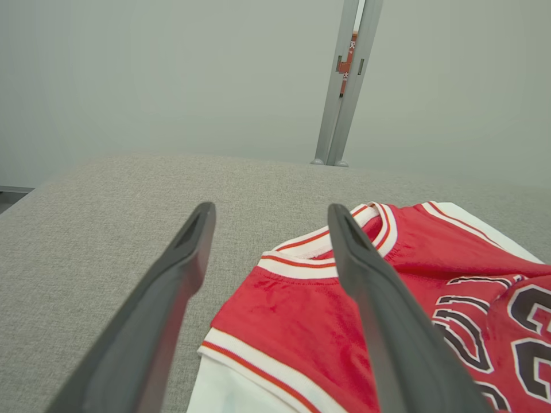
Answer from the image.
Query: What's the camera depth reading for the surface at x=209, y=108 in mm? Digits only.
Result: 681
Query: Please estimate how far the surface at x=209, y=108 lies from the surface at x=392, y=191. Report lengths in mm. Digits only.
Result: 489
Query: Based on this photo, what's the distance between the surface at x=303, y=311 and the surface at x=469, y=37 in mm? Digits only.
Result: 729
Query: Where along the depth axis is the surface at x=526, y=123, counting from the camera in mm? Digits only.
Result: 727
